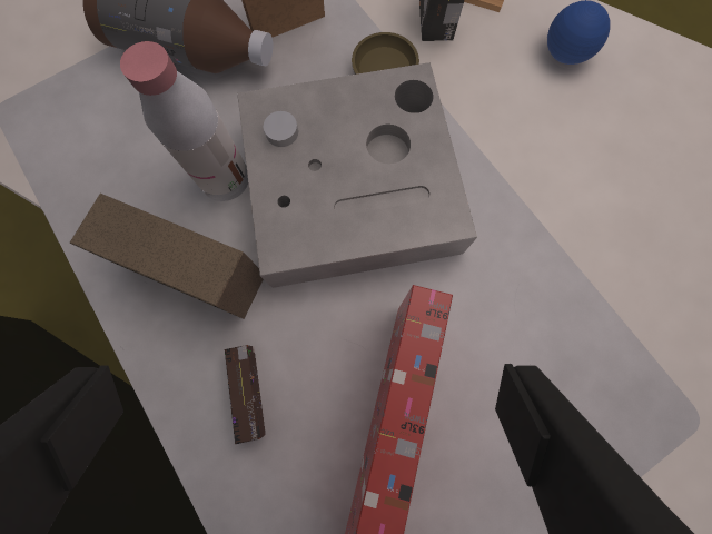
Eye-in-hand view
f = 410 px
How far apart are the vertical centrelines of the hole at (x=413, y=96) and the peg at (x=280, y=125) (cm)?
12.5
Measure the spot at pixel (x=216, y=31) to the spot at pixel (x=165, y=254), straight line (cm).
22.5
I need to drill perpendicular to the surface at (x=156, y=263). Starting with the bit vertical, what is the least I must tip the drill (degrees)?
0
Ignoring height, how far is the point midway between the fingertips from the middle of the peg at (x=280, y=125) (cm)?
21.9
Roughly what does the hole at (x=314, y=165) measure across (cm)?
1.2
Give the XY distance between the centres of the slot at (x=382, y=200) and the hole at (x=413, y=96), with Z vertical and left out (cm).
10.7
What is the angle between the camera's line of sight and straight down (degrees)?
15
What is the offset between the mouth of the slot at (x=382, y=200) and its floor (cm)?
0.4
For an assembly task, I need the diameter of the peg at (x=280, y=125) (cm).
2.9
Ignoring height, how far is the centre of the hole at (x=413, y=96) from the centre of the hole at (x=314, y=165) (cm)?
11.3
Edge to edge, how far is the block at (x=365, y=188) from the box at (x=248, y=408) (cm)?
5.6
